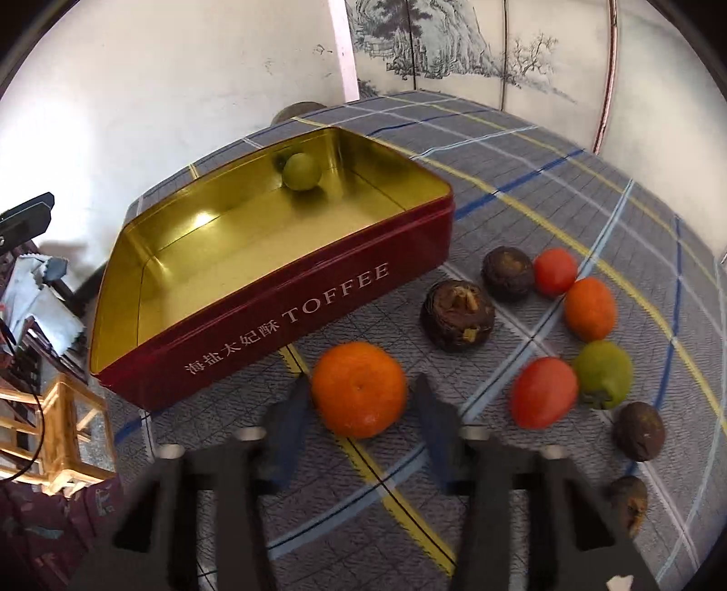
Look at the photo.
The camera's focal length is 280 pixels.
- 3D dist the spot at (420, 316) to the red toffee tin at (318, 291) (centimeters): 5.7
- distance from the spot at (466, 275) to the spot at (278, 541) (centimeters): 18.0
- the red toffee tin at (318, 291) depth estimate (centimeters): 13.6
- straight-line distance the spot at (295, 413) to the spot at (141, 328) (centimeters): 17.3
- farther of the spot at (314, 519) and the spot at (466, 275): spot at (466, 275)
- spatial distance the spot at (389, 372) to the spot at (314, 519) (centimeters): 7.6
